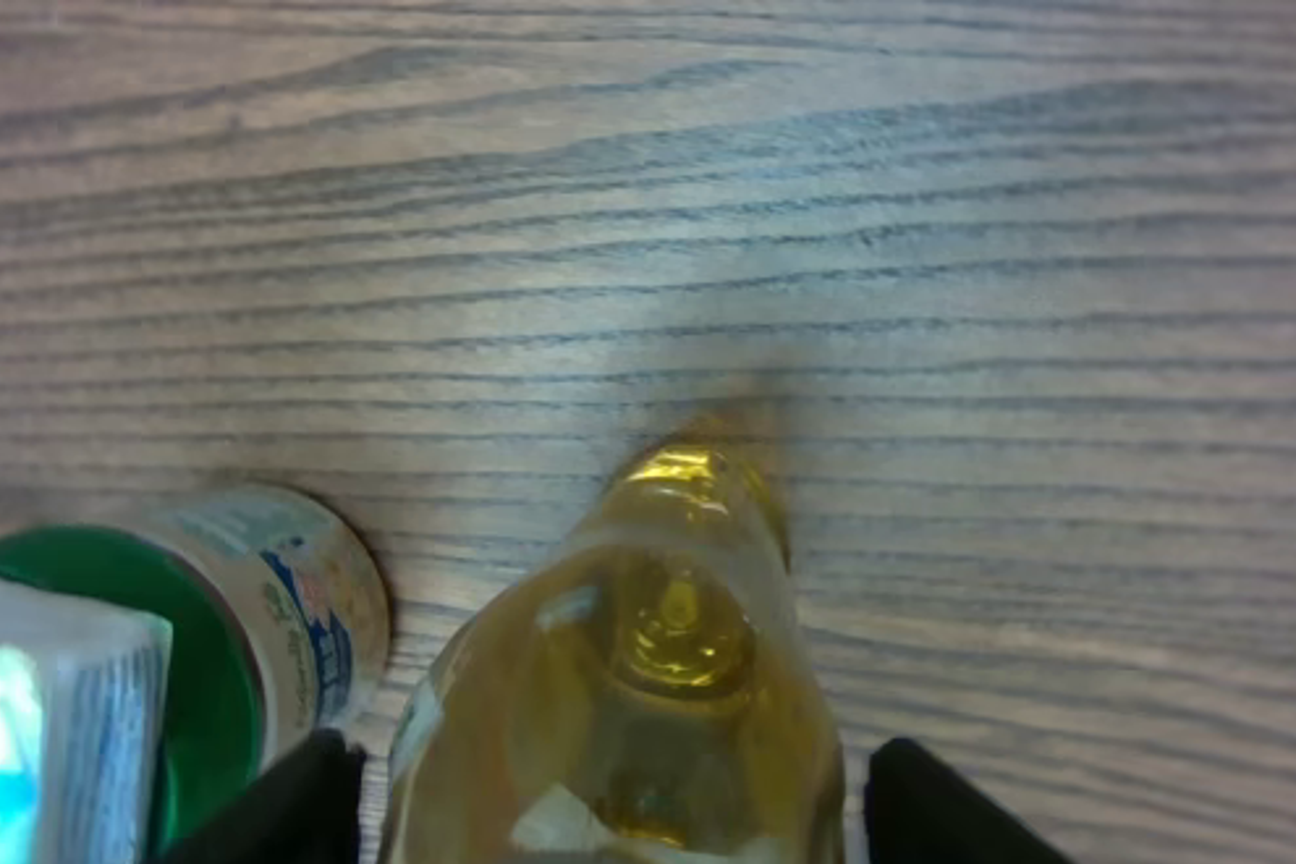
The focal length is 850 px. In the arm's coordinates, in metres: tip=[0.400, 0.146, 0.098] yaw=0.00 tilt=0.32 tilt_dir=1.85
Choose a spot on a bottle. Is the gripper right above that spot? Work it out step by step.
Bottle: at (566, 852)
Where the gripper would land: (677, 560)
Gap right in the picture ≈ -0.003 m
Gap up in the picture ≈ 0.008 m (as if seen from straight overhead; perspective puts the point's pixel below the landing spot)
Picture right, in the arm's axes = (cos(yaw), sin(yaw)) = (cos(0.00), sin(0.00)) = (1.000, 0.000)
Picture up, in the arm's axes = (-sin(yaw), cos(yaw)) = (0.000, 1.000)
Move = gap right · picture right + gap up · picture up = -0.003 · (1.000, 0.000) + 0.008 · (0.000, 1.000) = (-0.003, 0.008) m
Target = tip + move = (0.400, 0.146) + (-0.003, 0.008) = (0.397, 0.154) m
Length of the move = √((-0.003)² + 0.008²) = 0.009 m
Lined up (within 0.02 m)? 0.009 < 0.02, so yes
